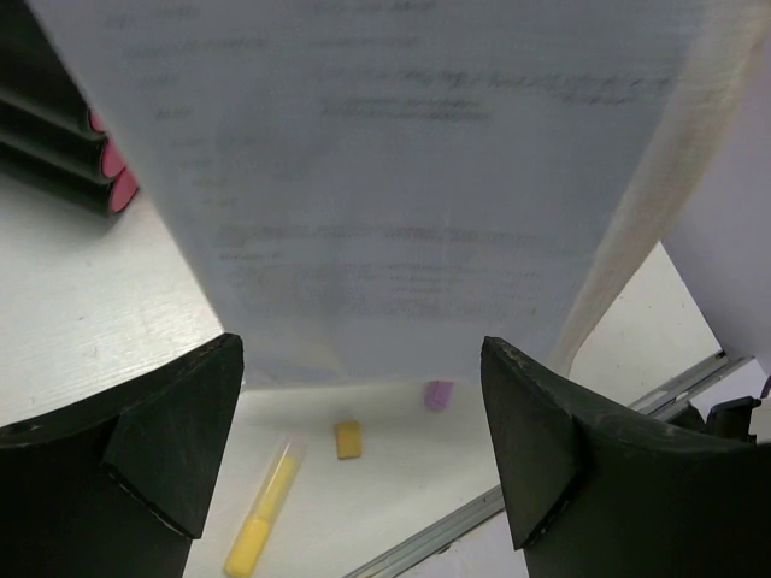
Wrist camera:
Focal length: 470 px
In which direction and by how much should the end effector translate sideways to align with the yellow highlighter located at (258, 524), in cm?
It's 9.4cm to the left.

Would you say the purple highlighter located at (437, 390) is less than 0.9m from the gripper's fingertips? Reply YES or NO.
YES

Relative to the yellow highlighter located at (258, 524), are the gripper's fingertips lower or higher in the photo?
The gripper's fingertips are higher in the photo.

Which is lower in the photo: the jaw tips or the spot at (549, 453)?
In the photo, the spot at (549, 453) appears lower than the jaw tips.

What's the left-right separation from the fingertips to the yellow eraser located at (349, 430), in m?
It comes to 0.021m to the left.

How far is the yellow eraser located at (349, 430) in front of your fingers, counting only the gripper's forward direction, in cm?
Approx. 10.4cm.

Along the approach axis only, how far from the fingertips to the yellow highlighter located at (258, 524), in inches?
About 0.7in along the axis.

